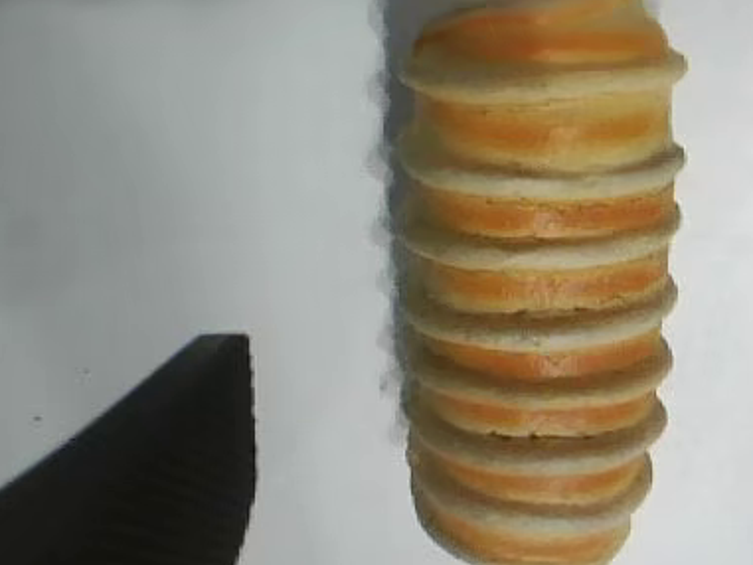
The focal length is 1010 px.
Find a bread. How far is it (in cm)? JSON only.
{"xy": [540, 157], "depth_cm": 18.8}
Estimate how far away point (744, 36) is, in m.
0.23
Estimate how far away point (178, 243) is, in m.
0.23
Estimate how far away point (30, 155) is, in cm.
22.6
